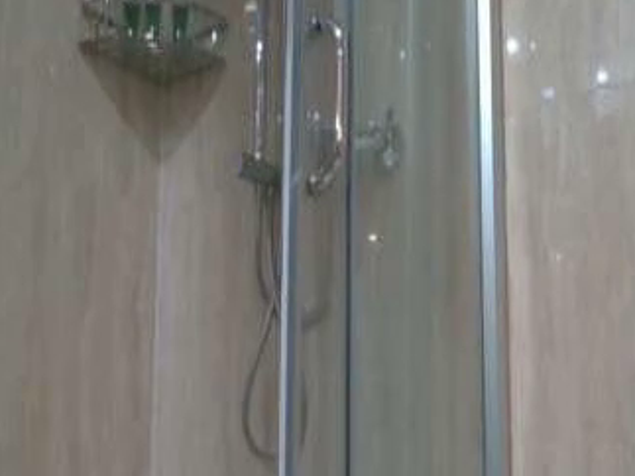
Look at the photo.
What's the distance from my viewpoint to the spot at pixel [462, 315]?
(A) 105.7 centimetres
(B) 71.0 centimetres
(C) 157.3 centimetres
(A) 105.7 centimetres
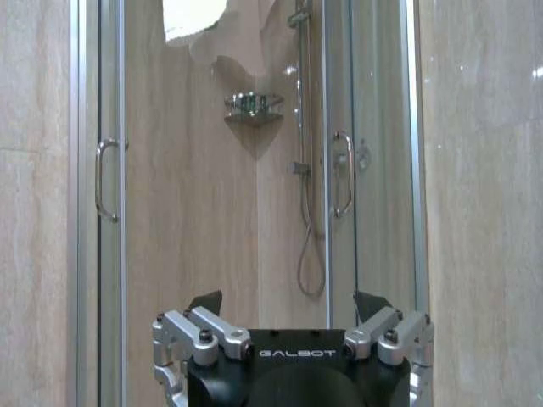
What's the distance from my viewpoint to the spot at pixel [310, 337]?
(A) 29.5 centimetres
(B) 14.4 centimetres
(B) 14.4 centimetres
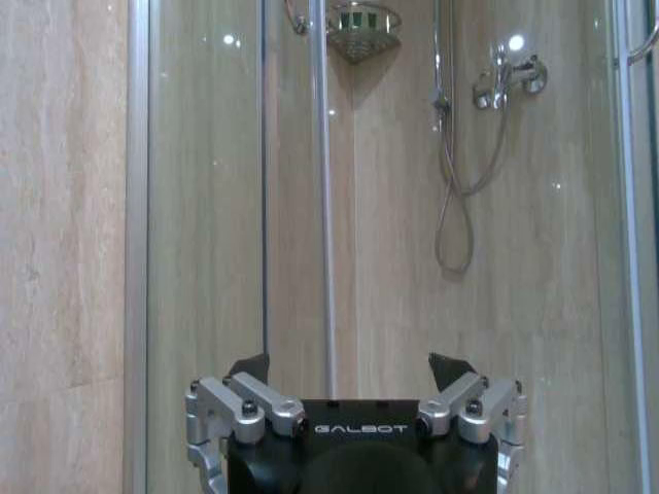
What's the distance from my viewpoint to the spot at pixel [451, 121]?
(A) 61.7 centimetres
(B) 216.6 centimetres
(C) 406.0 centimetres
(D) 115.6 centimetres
(D) 115.6 centimetres
